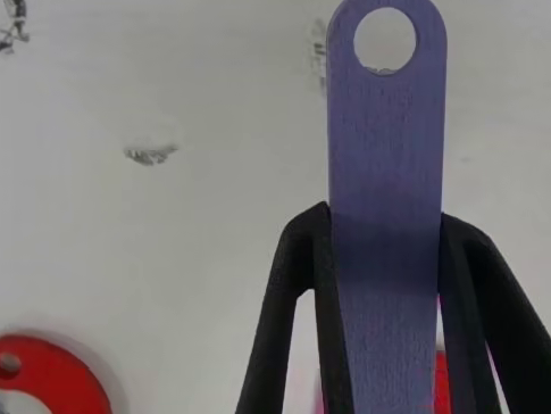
The z-distance from the camera to the spot at pixel <90, 392> is 25.7 cm.
Relative to the camera, the spot at pixel <133, 51> sits at a depth of 25.4 cm.
Between the spot at pixel <90, 392> and the spot at pixel <133, 51>, the distance is 11.8 cm.
